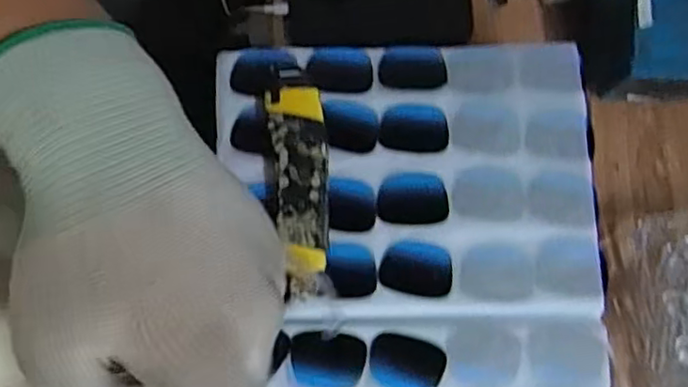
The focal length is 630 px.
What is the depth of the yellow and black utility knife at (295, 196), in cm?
42.4
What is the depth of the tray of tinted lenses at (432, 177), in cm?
43.0
